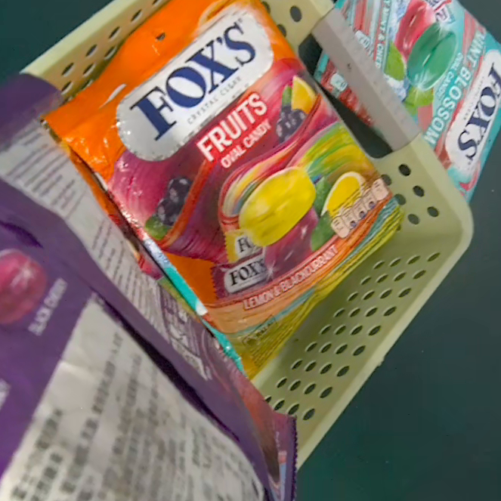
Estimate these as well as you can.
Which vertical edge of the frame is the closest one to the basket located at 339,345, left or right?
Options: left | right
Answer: right
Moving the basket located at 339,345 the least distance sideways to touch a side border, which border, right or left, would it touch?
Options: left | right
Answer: right
